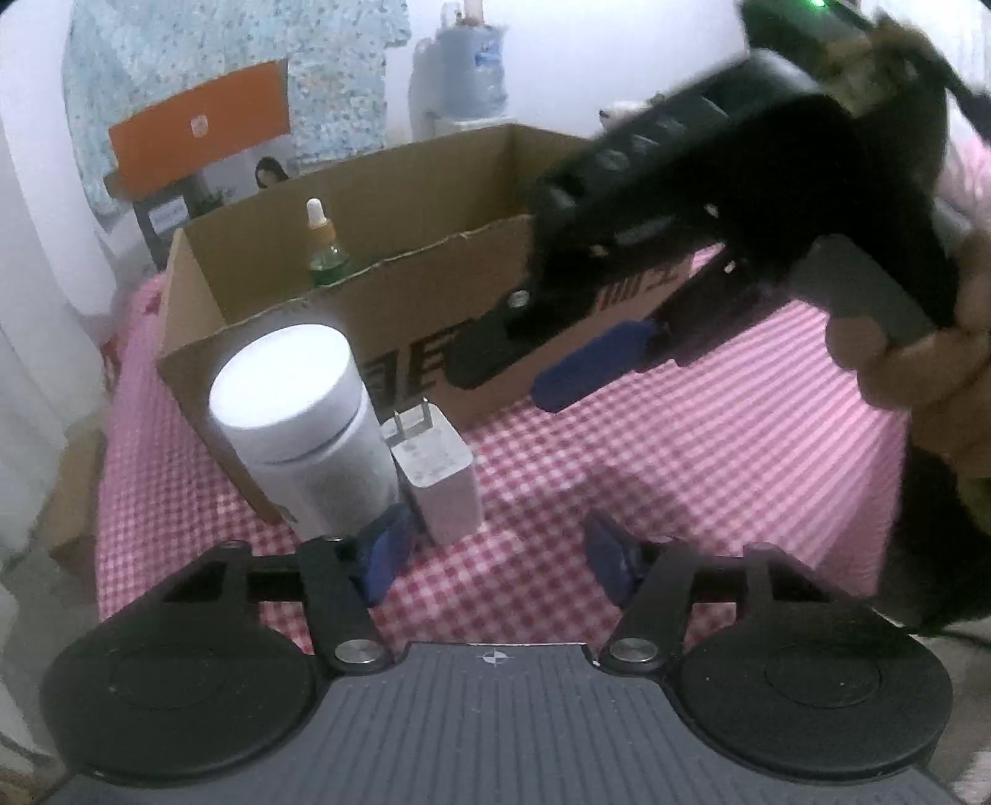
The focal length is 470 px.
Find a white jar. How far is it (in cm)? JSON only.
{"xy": [290, 404], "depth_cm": 12.1}
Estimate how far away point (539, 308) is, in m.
0.121
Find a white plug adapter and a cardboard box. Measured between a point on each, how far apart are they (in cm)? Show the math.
White plug adapter: at (435, 462), depth ≈ 16.9 cm
Cardboard box: at (438, 227), depth ≈ 38.6 cm
Gap across the image ≈ 18.2 cm
Depth gap = 38.6 − 16.9 = 21.7 cm
Straight-line distance = √(gap across the image² + depth gap²) = √(18.2² + 21.7²) = 28.3 cm
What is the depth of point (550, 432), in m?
0.243
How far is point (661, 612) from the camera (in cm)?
7.1
